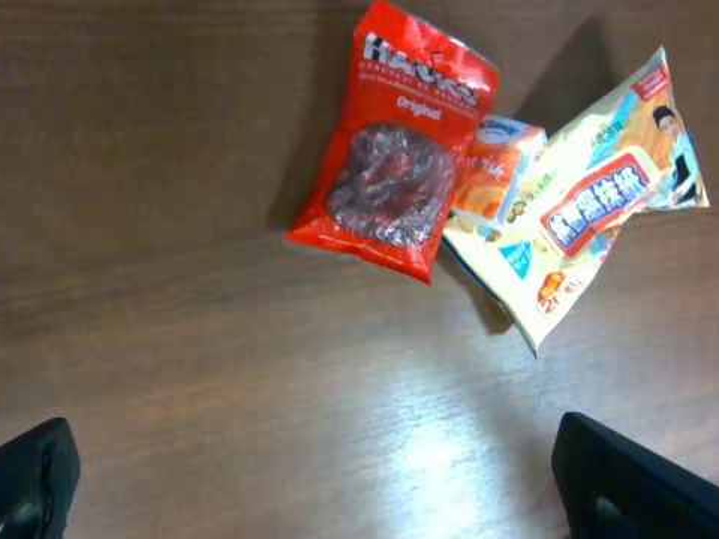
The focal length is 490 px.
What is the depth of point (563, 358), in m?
0.437
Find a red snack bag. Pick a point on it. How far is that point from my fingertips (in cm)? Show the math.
Where the fingertips would meet: at (313, 442), depth ≈ 9.5 cm
Red snack bag: at (423, 83), depth ≈ 31.4 cm
Forward = object depth - fingertip depth = 31.4 - 9.5 = 21.9 cm
Right of the fingertips ≈ 6.9 cm
Down from the fingertips ≈ -15.5 cm
Total distance = √(forward² + right² + down²) = √(21.9² + 6.9² + (-15.5)²) = 27.7 cm
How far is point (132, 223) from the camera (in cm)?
30.9
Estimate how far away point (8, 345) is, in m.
0.298
